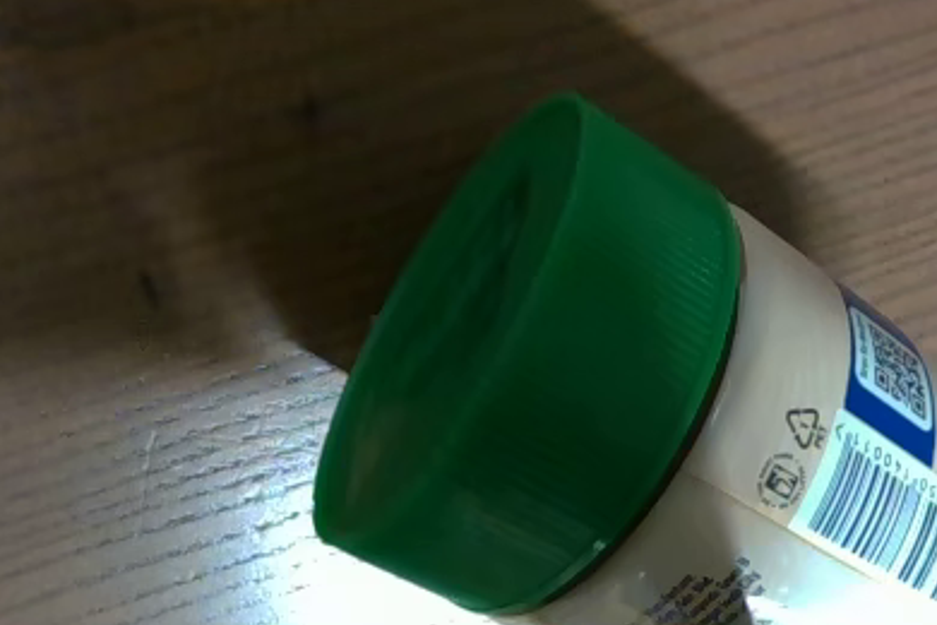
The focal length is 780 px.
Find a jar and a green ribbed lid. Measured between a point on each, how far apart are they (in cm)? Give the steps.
Jar: at (661, 457), depth ≈ 8.2 cm
Green ribbed lid: at (529, 388), depth ≈ 7.9 cm
Offset in the image plane ≈ 1.6 cm
Depth offset = 8.2 − 7.9 = 0.3 cm
Total distance = √(offset in the image plane² + depth offset²) = √(1.6² + 0.3²) = 1.6 cm
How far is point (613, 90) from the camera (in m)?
0.134
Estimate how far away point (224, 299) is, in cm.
12.8
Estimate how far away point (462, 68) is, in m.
0.126
